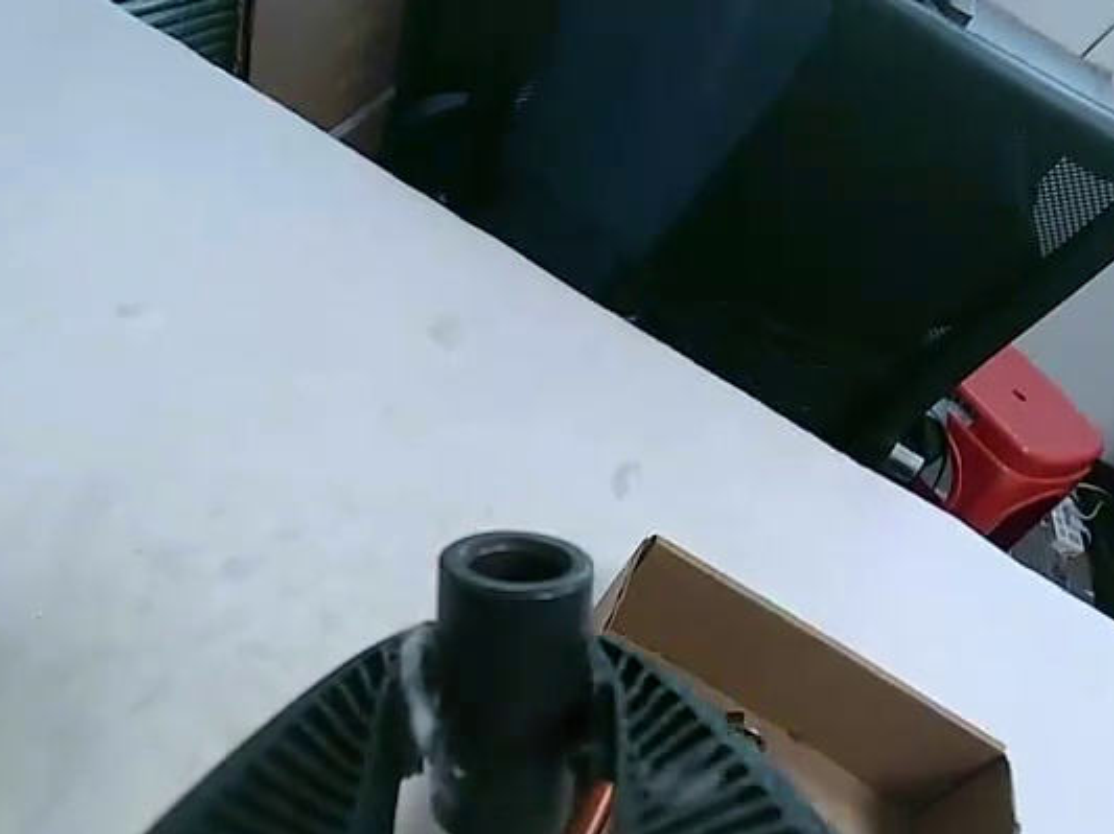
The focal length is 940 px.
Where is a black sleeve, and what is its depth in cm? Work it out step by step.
Position in the image: (517, 596)
Edge pixels: (410, 690), (592, 690)
Size in the image = 592 − 410 = 182 px
Actual size ≈ 2.4 cm
Depth = focal length × actual size ÷ size in the image = 940 × 2.4 ÷ 182 = 12.4 cm
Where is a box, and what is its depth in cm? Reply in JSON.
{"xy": [841, 722], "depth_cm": 36.6}
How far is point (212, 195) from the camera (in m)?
0.467
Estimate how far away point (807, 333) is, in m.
0.761
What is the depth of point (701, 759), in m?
0.103
